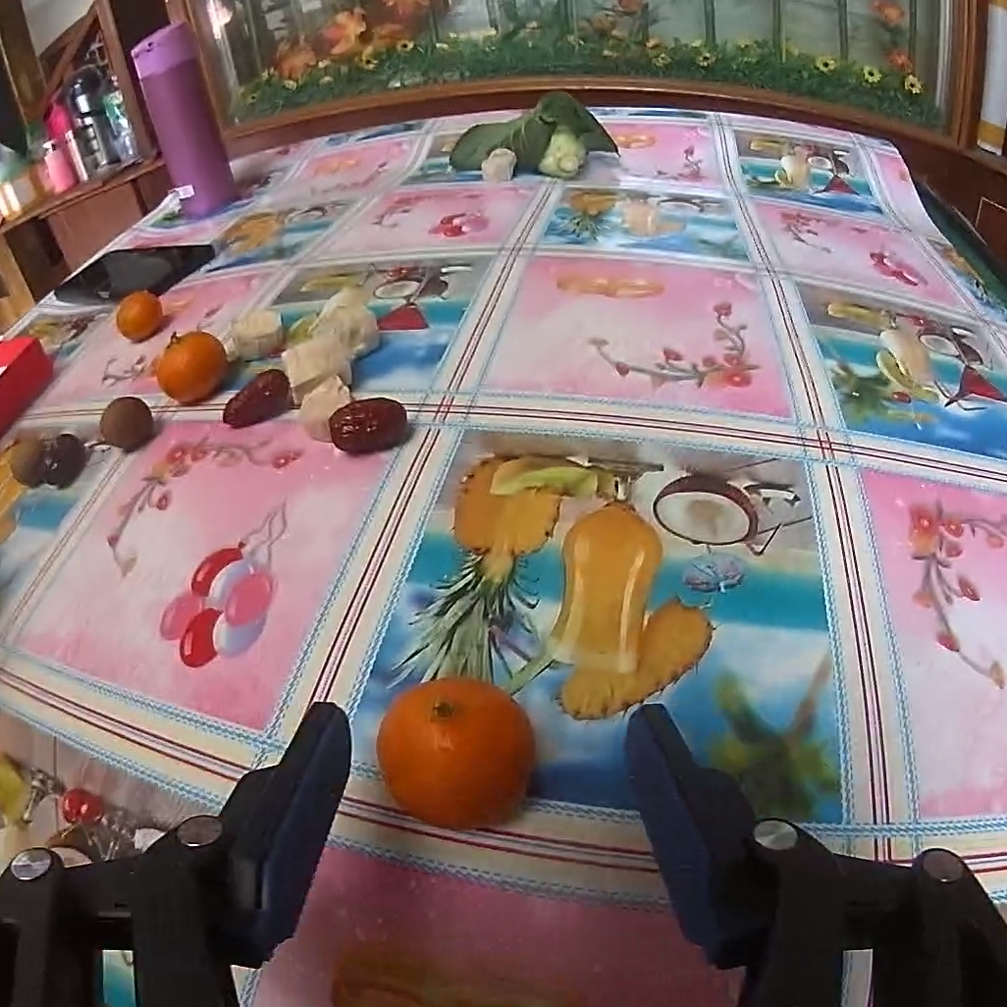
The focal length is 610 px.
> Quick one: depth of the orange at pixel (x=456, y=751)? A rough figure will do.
4 inches
